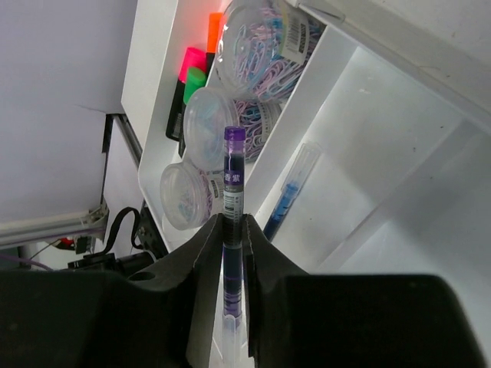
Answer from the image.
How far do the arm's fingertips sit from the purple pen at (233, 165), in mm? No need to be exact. 31 millimeters.
